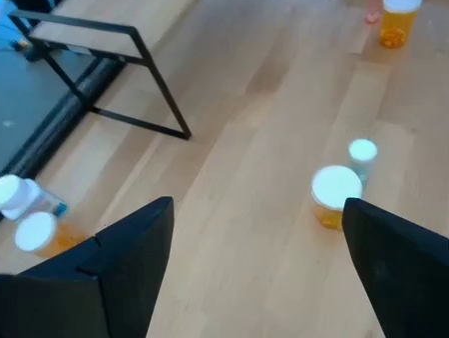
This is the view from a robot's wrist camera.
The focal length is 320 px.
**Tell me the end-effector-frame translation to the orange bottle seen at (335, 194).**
3.5 inches to the right / 3.1 inches down / 7.0 inches forward

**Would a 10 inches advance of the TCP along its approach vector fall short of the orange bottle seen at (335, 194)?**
no

